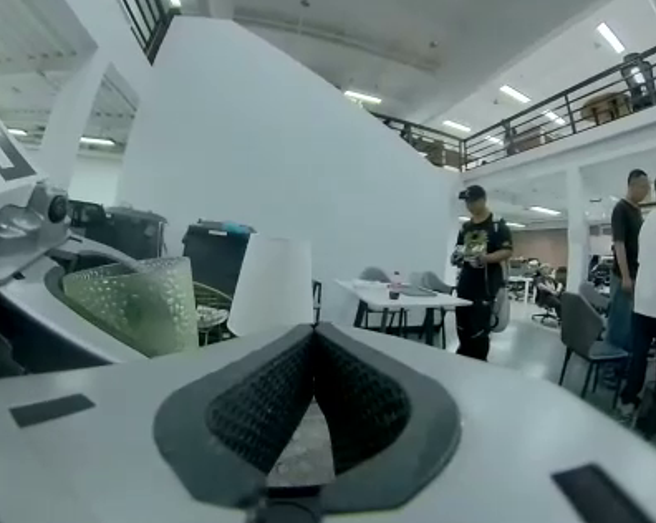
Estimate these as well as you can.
viewer distance to the surface at x=120, y=230 (feet) = 4.9
the surface at x=525, y=105 camera range (feet) = 16.8
the surface at x=418, y=212 distance from viewpoint (feet) = 9.8
